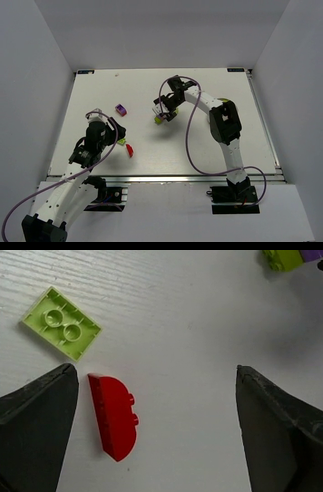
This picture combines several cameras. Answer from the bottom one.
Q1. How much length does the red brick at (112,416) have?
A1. 61 mm

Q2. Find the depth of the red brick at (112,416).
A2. 255 mm

